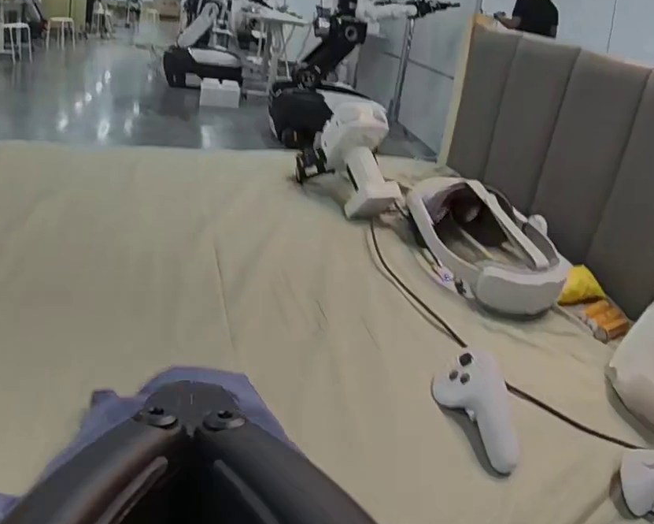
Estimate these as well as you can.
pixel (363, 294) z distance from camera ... 0.55 m
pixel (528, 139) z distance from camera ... 0.81 m
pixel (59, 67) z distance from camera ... 3.60 m
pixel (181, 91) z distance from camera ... 3.37 m
